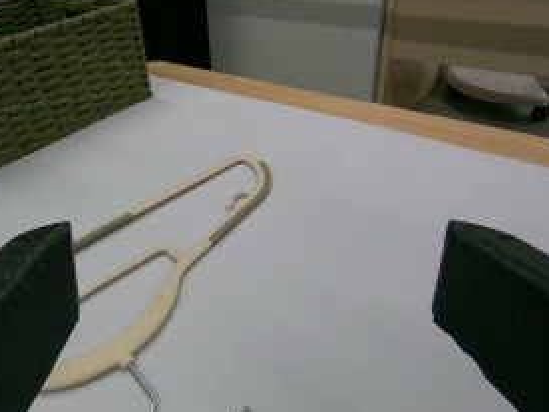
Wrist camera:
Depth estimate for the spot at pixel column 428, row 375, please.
Close to 9.3 inches.
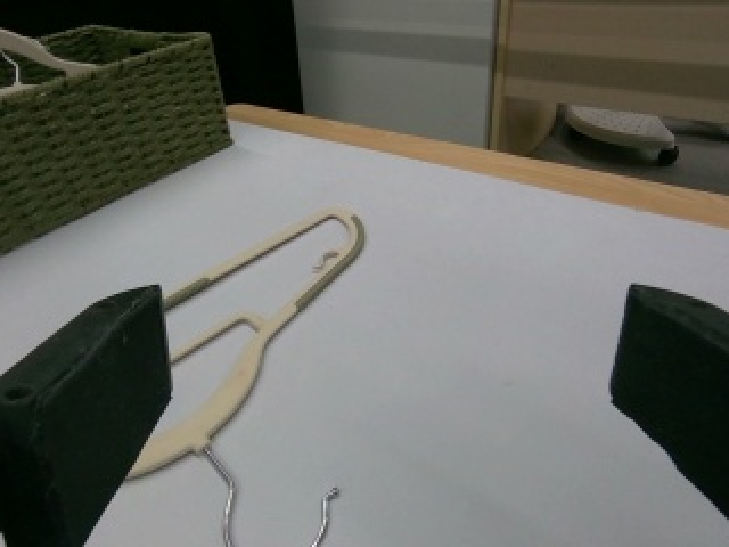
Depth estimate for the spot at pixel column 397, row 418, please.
Close to 10.1 inches.
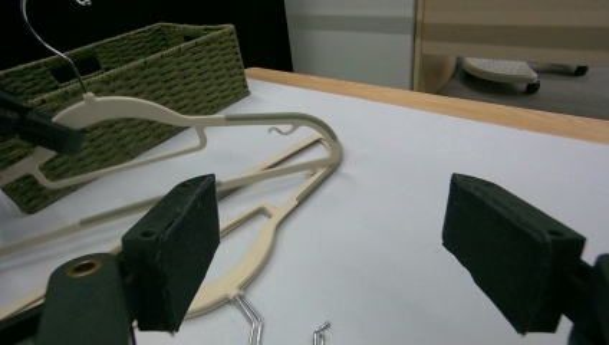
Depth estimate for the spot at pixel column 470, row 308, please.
Close to 8.4 inches.
